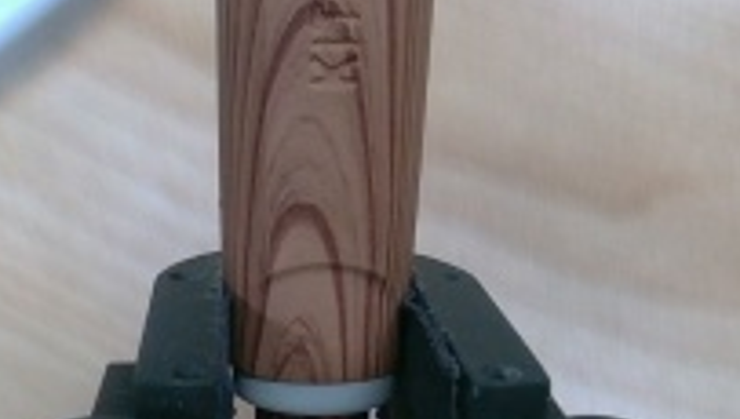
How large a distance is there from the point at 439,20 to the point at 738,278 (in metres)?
0.079

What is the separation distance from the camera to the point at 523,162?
0.543 ft

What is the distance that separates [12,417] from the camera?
134 millimetres

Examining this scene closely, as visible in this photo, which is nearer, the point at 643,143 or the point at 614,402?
the point at 614,402

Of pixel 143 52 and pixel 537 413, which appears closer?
pixel 537 413

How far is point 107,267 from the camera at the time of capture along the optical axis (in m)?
0.147

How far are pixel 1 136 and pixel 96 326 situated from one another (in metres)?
0.045

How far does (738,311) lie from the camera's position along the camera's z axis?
15.8 cm

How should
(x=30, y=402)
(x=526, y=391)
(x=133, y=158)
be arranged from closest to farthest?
(x=526, y=391) → (x=30, y=402) → (x=133, y=158)

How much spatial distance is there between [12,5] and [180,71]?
35 mm

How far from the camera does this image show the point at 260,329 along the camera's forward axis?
9.0 cm

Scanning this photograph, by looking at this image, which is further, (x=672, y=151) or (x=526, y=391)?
(x=672, y=151)

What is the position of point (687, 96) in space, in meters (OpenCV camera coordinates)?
(0.064, -0.022, 0.175)

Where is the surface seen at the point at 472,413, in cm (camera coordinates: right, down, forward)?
(0.9, 1.9, 7.4)

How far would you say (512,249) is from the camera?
158 millimetres

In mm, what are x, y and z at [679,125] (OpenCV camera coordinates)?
(62, -16, 172)

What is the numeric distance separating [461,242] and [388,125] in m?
0.072

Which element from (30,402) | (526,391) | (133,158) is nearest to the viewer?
(526,391)

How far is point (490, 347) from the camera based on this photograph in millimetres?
81

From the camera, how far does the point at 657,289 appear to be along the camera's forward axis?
0.158 meters

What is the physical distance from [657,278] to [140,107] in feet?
0.352

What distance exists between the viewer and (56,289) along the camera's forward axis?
0.144 meters

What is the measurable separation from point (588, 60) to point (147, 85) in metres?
0.092
